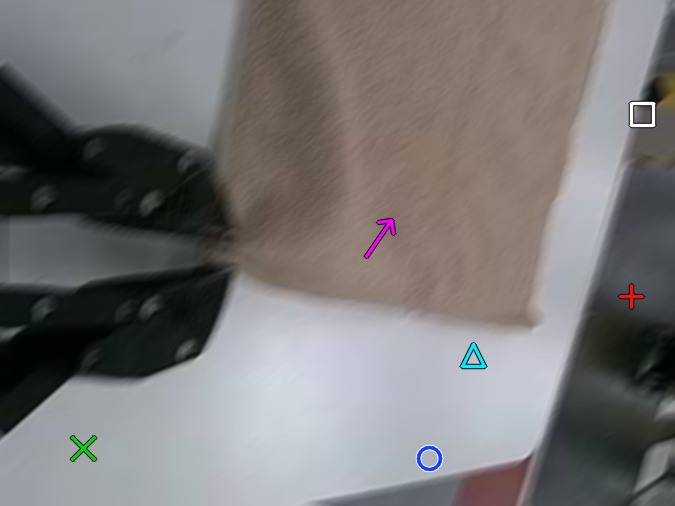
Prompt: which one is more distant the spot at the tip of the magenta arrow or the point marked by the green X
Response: Looks like the spot at the tip of the magenta arrow.

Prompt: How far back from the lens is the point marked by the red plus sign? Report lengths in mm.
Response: Estimated at 3403mm.

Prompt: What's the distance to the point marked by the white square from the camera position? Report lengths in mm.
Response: Roughly 2069mm.

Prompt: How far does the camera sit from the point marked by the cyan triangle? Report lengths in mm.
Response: The point marked by the cyan triangle sits about 371mm away.

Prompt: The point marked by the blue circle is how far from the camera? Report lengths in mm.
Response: Roughly 358mm.

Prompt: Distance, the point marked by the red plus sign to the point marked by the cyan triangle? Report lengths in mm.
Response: Around 3768mm, point to point.

